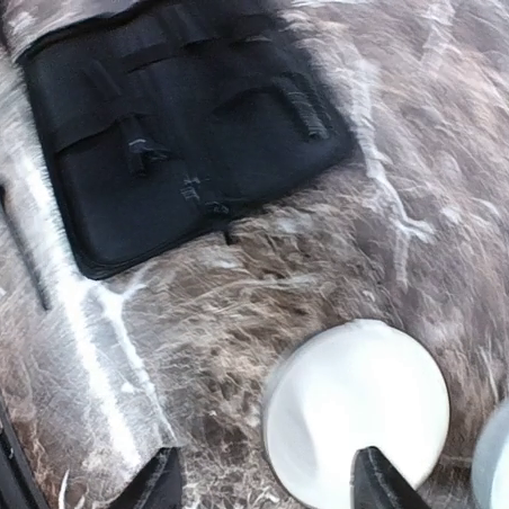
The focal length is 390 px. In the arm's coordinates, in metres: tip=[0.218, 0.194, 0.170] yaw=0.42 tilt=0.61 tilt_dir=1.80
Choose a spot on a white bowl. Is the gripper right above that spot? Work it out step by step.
White bowl: at (360, 387)
Spot straight below the gripper: (238, 384)
Gap right in the image ≈ 0.062 m
Gap up in the image ≈ 0.004 m
Image right, in the arm's axes = (cos(yaw), sin(yaw)) = (cos(0.42), sin(0.42)) = (0.913, 0.408)
Image up, in the arm's axes = (-sin(yaw), cos(yaw)) = (-0.408, 0.913)
Move = gap right * image right + gap up * image up = 0.062 * (0.913, 0.408) + 0.004 * (-0.408, 0.913) = (0.055, 0.029) m
New position = tip + move = (0.218, 0.194) + (0.055, 0.029) = (0.273, 0.223) m
Length of the move = sqrt(0.055^2 + 0.029^2) = 0.062 m
Lined up (within 0.02 m)? 0.062 >= 0.02, so no
